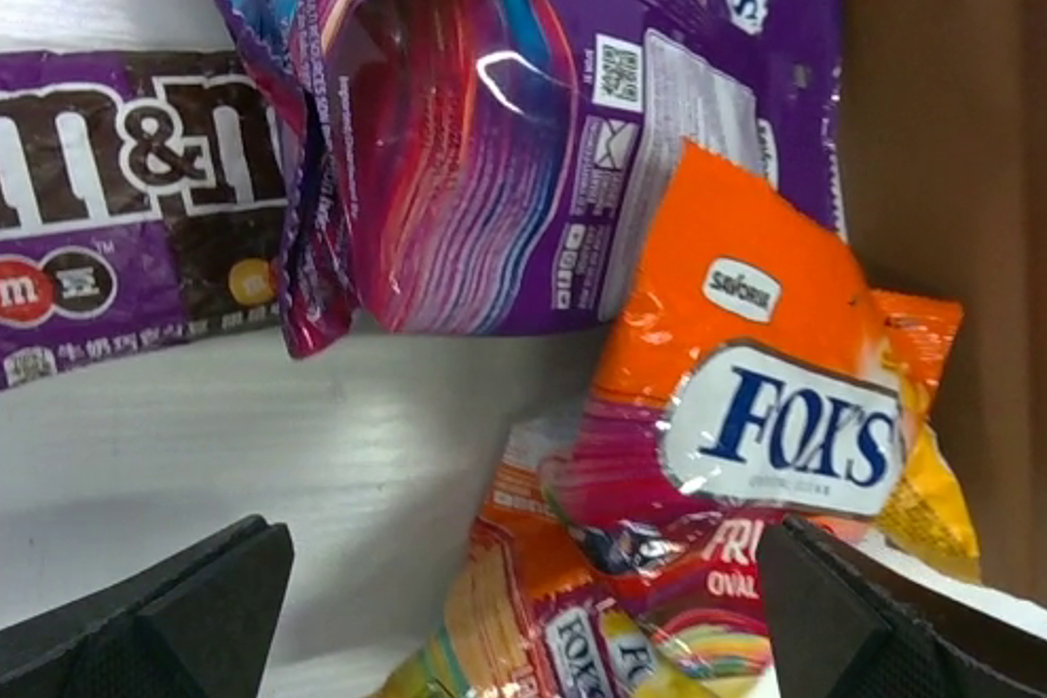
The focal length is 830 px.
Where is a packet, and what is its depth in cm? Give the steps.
Pixel: (77, 208)
Edges: (77, 53), (77, 366)
Apparent span = 366 - 53 = 313 px
Actual span: about 5.1 cm
Depth = focal length * actual span / apparent span = 830 * 5.1 / 313 = 13.5 cm
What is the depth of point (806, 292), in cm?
18.3
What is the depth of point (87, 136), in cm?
13.2
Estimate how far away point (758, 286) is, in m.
0.17
